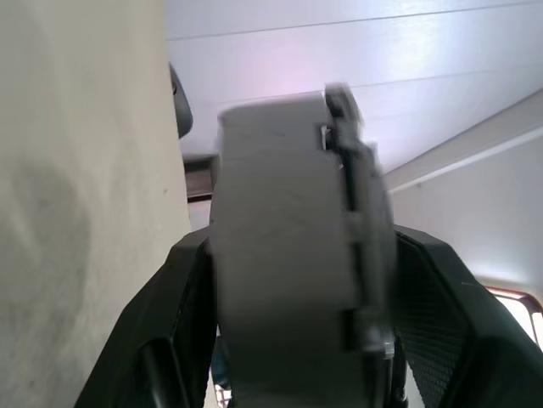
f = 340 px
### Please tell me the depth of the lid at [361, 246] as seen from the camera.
about 7.3 centimeters

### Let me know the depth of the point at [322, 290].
about 6.9 centimeters

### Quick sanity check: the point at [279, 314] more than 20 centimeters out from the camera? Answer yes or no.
no

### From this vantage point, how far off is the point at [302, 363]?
about 7.0 centimeters

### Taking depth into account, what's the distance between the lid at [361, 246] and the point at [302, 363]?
about 2.8 centimeters

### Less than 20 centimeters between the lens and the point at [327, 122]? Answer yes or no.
yes

